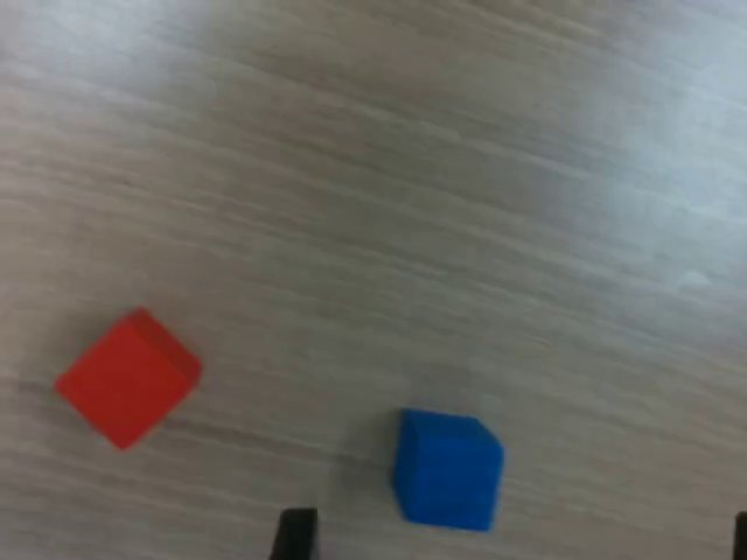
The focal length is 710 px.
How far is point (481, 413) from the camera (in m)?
0.23
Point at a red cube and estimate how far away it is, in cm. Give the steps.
Position in the image: (138, 372)
Edge pixels: (88, 420), (174, 337)
Apparent span = √((174 - 88)² + (420 - 337)²) = 120 px
True span ≈ 3.3 cm
Distance from the camera = focal length × true span / apparent span = 710 × 3.3 / 120 = 19.5 cm
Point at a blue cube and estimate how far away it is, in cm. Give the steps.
Position in the image: (449, 457)
Edge pixels: (440, 525), (455, 416)
Apparent span = √((455 - 440)² + (525 - 416)²) = 110 px
True span ≈ 3.3 cm
Distance from the camera = focal length × true span / apparent span = 710 × 3.3 / 110 = 21.3 cm
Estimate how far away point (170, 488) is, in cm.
21.7
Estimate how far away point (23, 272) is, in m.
0.20
